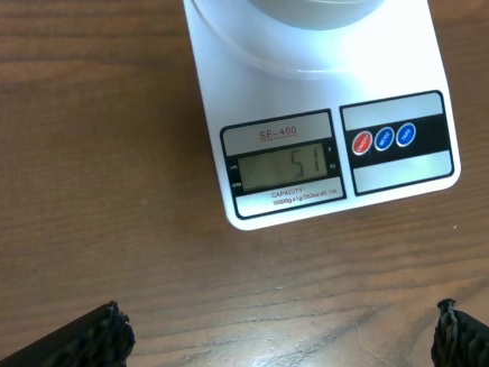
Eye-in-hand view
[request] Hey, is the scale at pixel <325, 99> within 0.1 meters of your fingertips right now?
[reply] No.
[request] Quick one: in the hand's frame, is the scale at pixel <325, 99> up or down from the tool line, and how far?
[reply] 0.032 meters up.
